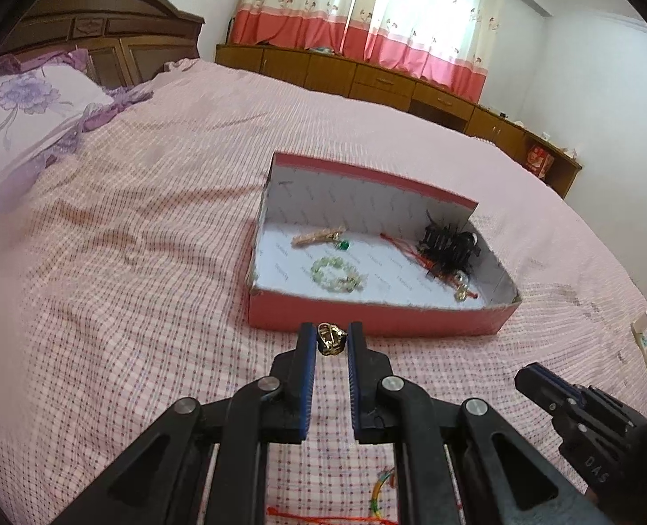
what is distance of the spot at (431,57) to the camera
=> 1893 millimeters
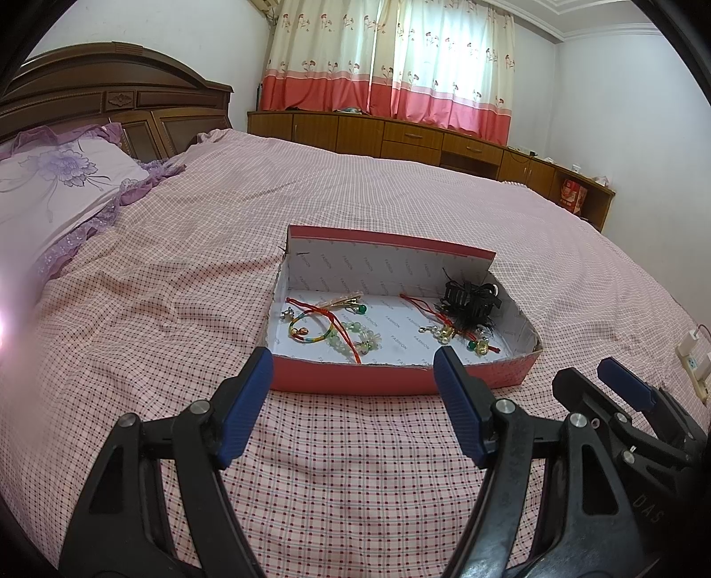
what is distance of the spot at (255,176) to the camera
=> 752 millimeters
